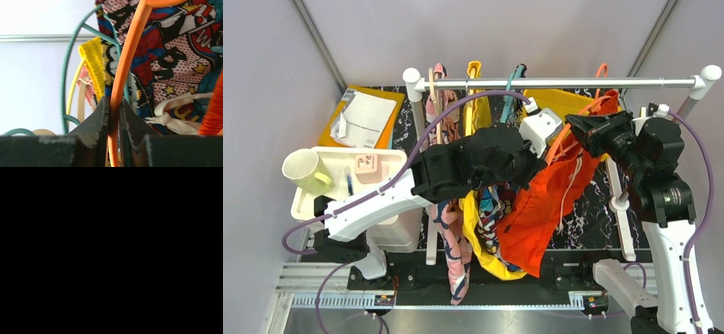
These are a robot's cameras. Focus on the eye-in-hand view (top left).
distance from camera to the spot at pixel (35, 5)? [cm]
~76.4 cm
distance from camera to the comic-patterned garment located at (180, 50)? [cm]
~31.6 cm
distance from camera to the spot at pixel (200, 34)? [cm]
~32.1 cm
